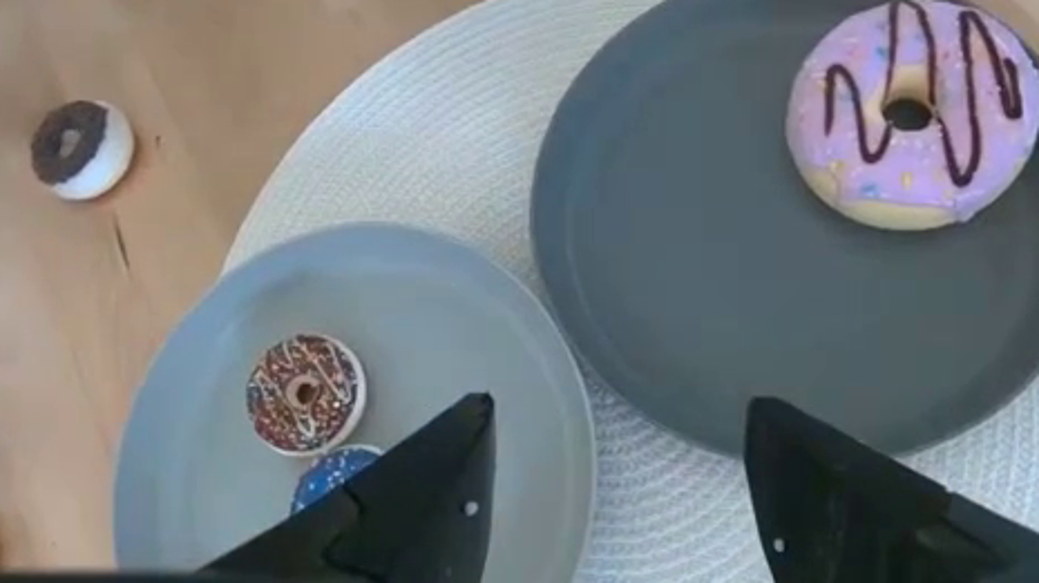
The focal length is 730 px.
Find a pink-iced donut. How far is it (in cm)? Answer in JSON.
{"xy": [923, 52], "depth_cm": 25.8}
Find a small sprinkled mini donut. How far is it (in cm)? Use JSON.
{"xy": [307, 376], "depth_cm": 28.5}
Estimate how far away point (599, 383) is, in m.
0.28
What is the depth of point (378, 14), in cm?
35.3
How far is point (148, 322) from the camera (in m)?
0.33
